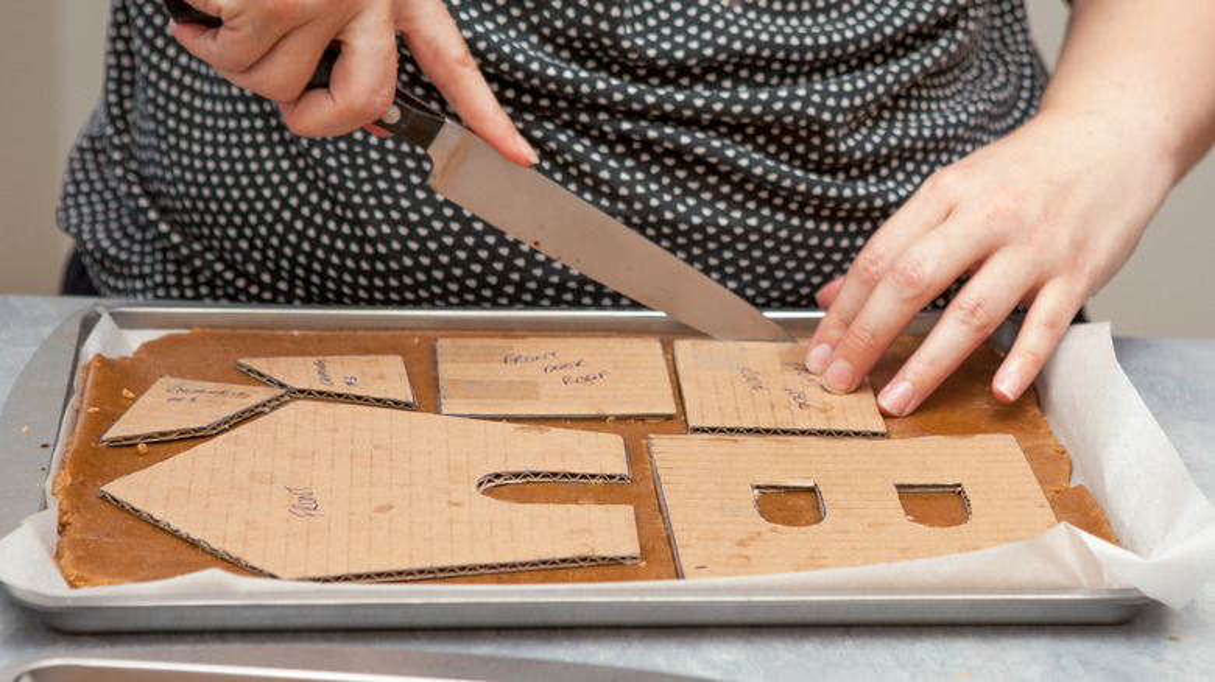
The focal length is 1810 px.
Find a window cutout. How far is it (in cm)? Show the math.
Pixel: (788, 503)
Endpoints: (751, 494), (826, 509)
Size in the image = √((826 - 751)² + (509 - 494)²) = 76 px
True size ≈ 3.1 cm
Distance = focal length · true size / size in the image = 1810 · 3.1 / 76 = 73.8 cm
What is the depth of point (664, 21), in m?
0.85
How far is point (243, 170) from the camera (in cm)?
87.6
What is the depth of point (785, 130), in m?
0.87
